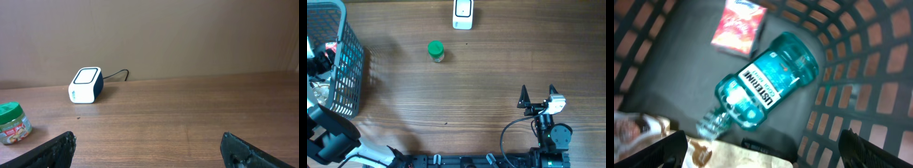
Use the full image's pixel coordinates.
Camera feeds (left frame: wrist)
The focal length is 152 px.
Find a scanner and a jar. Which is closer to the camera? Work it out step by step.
Scanner: at (86, 86), depth ≈ 49.0 cm
Jar: at (13, 123), depth ≈ 35.1 cm
Comparison: 35.1 < 49.0
Closer to the camera: jar
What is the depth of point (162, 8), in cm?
52.8
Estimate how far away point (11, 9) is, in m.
0.553
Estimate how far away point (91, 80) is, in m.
0.507
